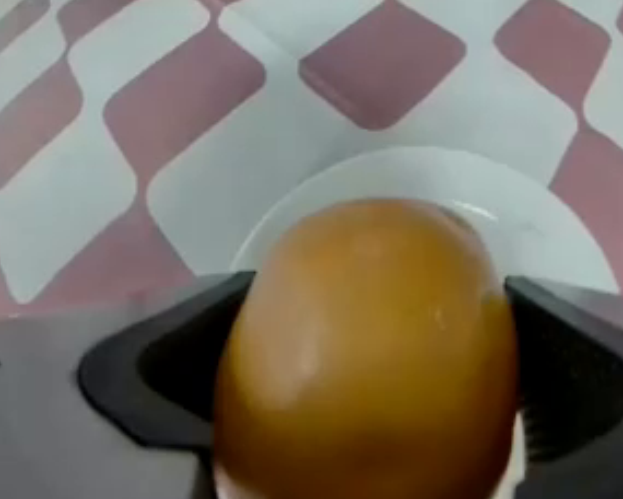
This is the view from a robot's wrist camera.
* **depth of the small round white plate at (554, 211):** 4.4 in.
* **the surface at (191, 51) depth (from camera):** 6.5 in.
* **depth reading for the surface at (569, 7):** 5.3 in.
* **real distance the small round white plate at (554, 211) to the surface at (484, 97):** 2.6 in.
